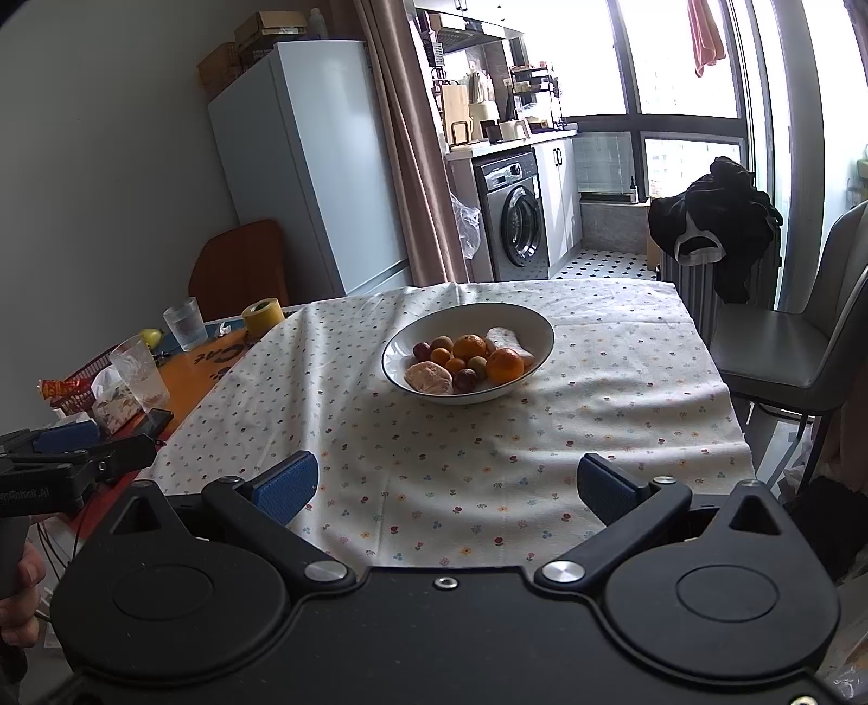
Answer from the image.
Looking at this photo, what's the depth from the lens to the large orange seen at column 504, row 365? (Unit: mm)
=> 426 mm, roughly.
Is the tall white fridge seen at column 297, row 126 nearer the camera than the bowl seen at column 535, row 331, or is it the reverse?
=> Pretty sure it's the bowl.
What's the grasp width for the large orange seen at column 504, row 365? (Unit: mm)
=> That'd be about 41 mm.
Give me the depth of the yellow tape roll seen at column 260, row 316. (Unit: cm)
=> Close to 71.9 cm.
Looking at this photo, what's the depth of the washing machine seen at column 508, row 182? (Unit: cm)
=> Its depth is about 188.2 cm.
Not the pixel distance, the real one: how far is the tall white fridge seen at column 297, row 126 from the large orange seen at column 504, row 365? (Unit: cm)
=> Roughly 101.2 cm.
